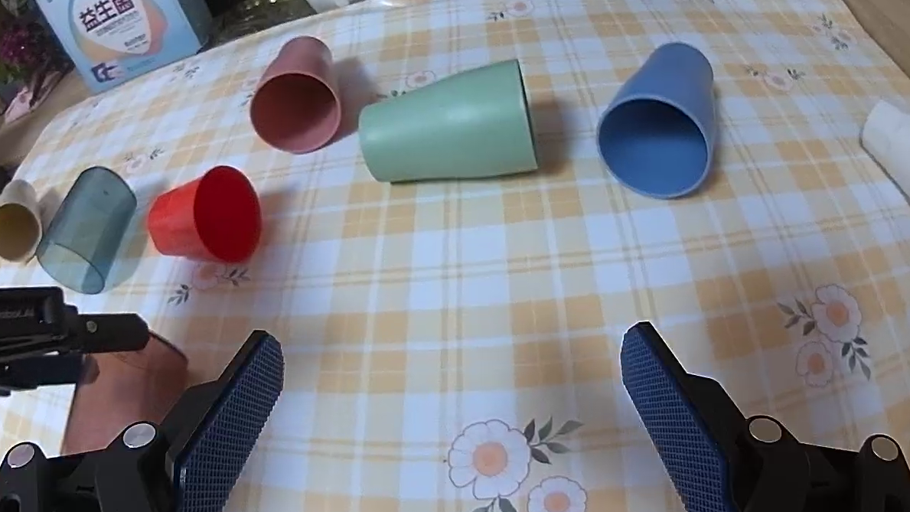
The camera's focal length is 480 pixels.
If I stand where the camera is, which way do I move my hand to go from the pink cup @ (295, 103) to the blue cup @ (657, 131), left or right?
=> right
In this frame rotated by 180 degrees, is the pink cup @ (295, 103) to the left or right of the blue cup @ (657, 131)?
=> right
